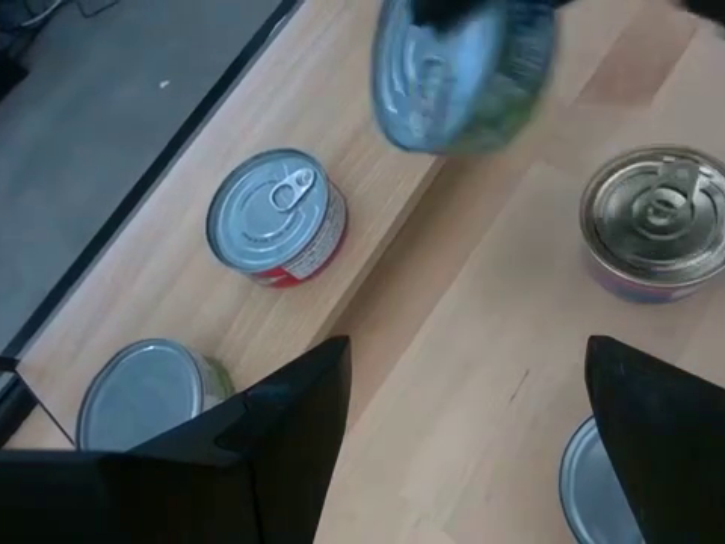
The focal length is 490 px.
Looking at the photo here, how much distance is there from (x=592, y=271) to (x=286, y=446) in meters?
0.26

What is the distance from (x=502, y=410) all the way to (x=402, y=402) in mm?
62

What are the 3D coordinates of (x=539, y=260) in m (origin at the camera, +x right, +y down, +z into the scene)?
(0.115, -0.007, 0.306)

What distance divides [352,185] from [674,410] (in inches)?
10.79

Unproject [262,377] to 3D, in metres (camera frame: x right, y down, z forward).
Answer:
(-0.059, 0.063, 0.299)

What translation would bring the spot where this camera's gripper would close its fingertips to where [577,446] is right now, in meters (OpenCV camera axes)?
(0.086, 0.068, 0.126)

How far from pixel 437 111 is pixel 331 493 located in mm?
234

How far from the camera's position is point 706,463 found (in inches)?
2.50

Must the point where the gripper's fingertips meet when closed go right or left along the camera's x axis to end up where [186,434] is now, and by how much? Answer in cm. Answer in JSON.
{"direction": "left", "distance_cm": 4.4}

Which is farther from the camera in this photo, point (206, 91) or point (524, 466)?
point (206, 91)

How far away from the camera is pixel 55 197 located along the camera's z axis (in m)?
1.89

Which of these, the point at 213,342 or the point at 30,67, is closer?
the point at 213,342

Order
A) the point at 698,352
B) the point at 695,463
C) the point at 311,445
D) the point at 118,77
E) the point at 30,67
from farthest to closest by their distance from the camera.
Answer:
1. the point at 30,67
2. the point at 118,77
3. the point at 698,352
4. the point at 311,445
5. the point at 695,463

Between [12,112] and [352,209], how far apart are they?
2446 mm

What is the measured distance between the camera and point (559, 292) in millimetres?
294

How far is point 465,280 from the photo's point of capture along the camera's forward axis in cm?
32.0

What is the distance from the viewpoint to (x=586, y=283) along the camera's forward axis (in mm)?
290

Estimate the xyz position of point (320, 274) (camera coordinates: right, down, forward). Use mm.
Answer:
(-25, 1, 311)

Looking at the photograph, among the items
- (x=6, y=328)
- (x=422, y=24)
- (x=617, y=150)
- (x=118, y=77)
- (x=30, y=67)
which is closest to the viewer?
(x=422, y=24)

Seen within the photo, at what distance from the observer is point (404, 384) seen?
311 mm

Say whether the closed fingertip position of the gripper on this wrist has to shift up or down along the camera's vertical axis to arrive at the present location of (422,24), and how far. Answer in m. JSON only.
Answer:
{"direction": "up", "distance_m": 0.115}

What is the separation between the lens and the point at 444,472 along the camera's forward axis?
0.28 metres

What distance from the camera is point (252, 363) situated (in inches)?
12.01

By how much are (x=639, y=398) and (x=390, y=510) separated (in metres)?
0.24

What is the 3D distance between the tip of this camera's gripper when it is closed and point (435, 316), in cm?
21.3

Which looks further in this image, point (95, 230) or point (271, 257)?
point (95, 230)

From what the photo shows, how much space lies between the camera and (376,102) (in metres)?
0.21
